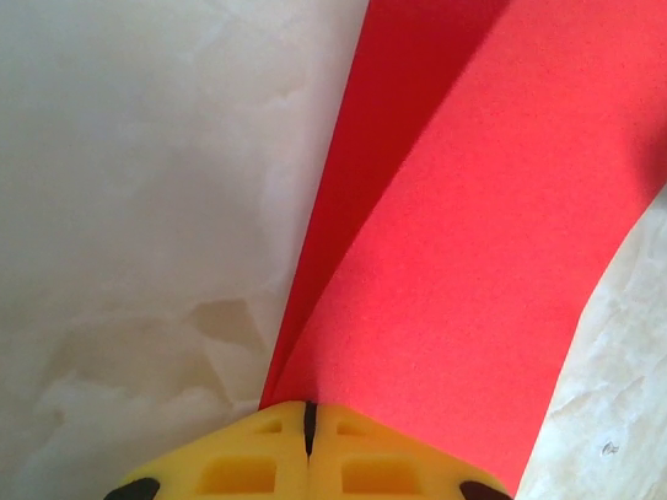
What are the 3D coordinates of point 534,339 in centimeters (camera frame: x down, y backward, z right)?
(2.4, -13.0, 5.3)

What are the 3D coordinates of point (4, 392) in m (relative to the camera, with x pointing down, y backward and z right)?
(0.019, -0.061, -0.044)

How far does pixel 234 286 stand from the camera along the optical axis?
0.250 ft

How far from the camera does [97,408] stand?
69 mm

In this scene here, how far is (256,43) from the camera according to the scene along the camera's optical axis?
6.6 cm

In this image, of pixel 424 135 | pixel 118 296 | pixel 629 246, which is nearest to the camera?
pixel 118 296

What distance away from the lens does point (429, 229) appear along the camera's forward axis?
0.095 meters

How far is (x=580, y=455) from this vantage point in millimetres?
176

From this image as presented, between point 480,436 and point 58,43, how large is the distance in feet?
0.421

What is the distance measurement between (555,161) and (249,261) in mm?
75

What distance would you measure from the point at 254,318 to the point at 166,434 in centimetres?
2.4

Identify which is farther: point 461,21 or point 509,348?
point 509,348

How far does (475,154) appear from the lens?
9.6 centimetres

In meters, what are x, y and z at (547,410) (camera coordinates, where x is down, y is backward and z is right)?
(0.049, -0.150, 0.065)

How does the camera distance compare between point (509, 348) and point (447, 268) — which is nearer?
point (447, 268)

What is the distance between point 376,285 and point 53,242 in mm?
55

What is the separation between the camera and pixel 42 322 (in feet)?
0.202

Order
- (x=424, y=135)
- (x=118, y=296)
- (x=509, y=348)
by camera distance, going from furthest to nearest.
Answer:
(x=509, y=348) → (x=424, y=135) → (x=118, y=296)

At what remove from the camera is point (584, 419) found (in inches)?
6.59

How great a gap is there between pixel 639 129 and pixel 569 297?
0.046m

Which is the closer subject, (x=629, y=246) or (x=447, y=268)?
(x=447, y=268)

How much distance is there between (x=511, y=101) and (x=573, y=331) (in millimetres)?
76

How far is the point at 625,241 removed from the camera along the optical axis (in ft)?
0.468
